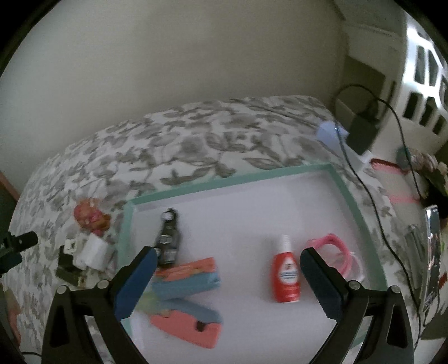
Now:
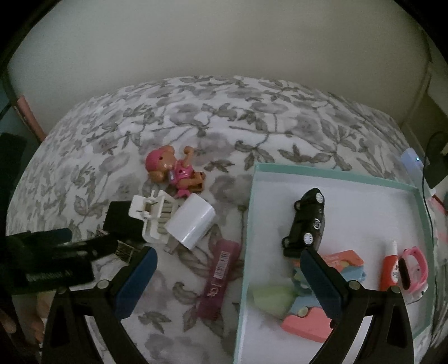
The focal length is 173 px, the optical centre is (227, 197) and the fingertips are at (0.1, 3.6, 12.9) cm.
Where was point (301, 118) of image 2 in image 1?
[187, 140]
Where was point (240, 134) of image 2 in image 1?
[132, 175]
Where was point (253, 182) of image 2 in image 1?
[124, 216]
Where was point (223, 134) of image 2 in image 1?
[120, 179]
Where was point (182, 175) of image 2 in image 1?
[93, 220]
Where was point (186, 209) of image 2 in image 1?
[87, 244]
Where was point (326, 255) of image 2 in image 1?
[179, 265]
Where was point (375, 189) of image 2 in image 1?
[259, 184]
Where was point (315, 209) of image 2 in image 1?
[164, 226]
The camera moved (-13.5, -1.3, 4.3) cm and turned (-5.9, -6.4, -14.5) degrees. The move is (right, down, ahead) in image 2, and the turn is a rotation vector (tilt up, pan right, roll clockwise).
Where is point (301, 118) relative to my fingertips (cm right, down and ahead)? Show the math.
In image 1: (187, 140)
Lens distortion: too large to triangulate
Estimated depth: about 25.4 cm
Right of the camera: about 12.8 cm
Down from the camera: about -13.7 cm
From the fingertips = (right, down, depth) - fingertips = (12.8, -13.7, 25.4) - (0.1, 3.6, 12.9) = (12.7, -17.3, 12.5) cm
If I closed now, would that point be between the fingertips? no
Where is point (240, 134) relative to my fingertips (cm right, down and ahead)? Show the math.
In image 1: (132, 175)
Lens distortion: too large to triangulate
Estimated depth: about 23.1 cm
Right of the camera: about 1.9 cm
Down from the camera: about -8.9 cm
From the fingertips = (right, down, depth) - fingertips = (1.9, -8.9, 23.1) - (0.1, 3.6, 12.9) = (1.8, -12.5, 10.2) cm
If I closed now, would that point be between the fingertips? no
